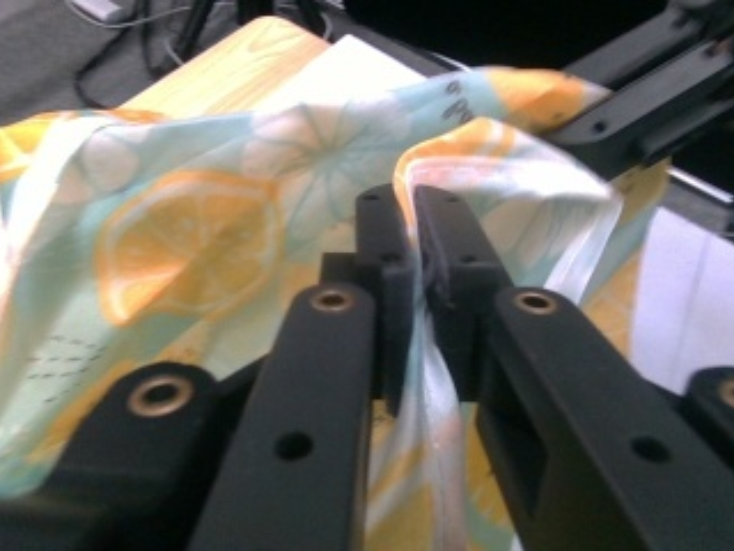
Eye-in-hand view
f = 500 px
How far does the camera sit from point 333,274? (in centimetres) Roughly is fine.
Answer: ~9 cm
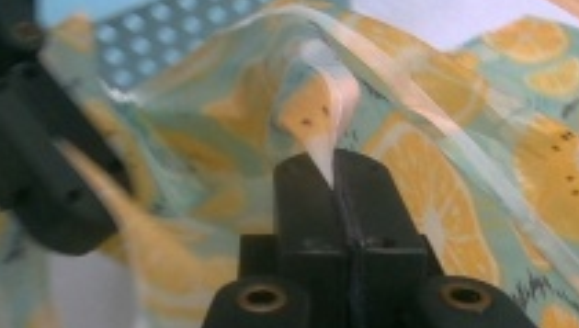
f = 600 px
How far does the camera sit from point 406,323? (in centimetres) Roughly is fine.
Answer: ~8 cm
